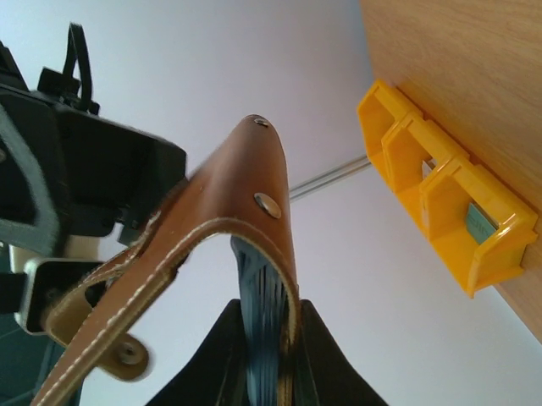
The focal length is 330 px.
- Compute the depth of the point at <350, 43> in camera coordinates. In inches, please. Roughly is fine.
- Around 27 inches
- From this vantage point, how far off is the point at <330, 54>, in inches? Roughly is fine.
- Around 27 inches
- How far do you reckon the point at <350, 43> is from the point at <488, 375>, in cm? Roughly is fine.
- Around 66 centimeters
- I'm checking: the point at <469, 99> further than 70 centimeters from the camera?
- No
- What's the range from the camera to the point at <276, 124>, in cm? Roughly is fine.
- Around 79 centimeters
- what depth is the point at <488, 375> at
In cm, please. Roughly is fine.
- Around 54 centimeters
